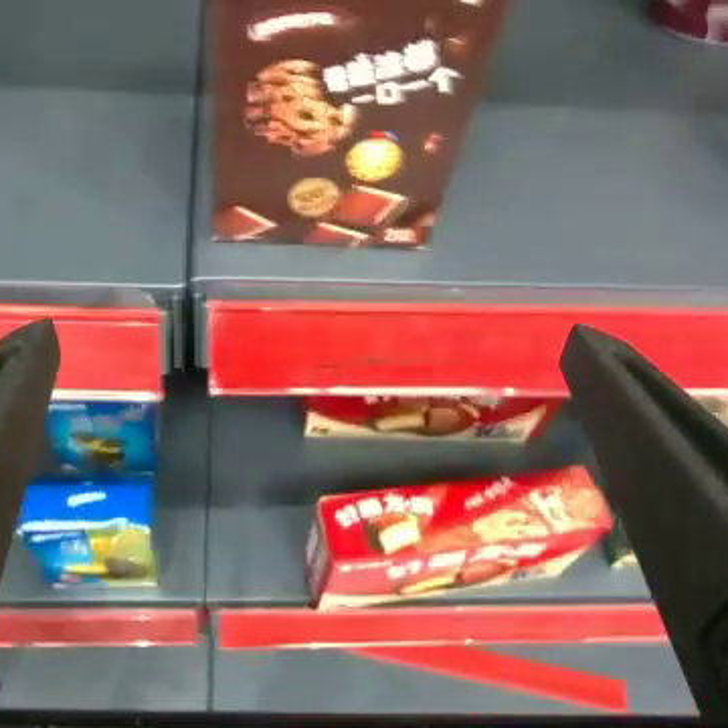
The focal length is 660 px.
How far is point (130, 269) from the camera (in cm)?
26.1
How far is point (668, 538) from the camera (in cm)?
9.3
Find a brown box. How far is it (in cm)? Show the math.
Pixel: (348, 73)
Opposite edges: (215, 124), (466, 124)
Size in pixels = 466 - 215 = 251 px
True size ≈ 8.8 cm
Depth = focal length × true size / size in pixels = 660 × 8.8 / 251 = 23.1 cm
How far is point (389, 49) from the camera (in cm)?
21.0
